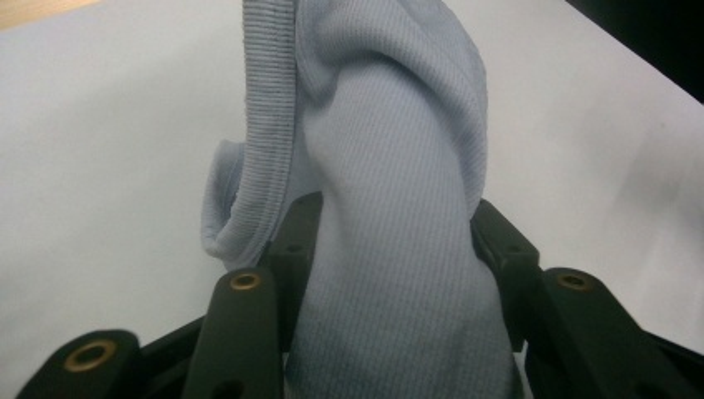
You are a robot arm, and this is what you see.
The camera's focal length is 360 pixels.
Prompt: What depth would a depth sensor at the camera report for pixel (x=583, y=228)?
[A] 17.8 centimetres [B] 29.1 centimetres
Response: B

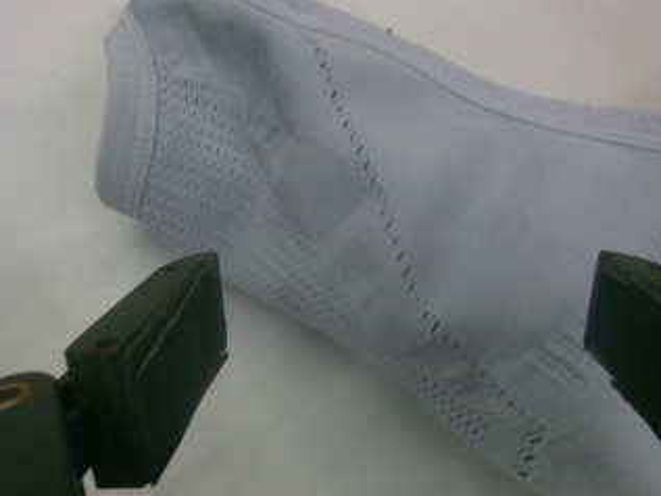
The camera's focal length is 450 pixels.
Prompt: What depth would a depth sensor at the camera report for pixel (x=19, y=84)?
[A] 10.9 centimetres [B] 18.2 centimetres
Response: B

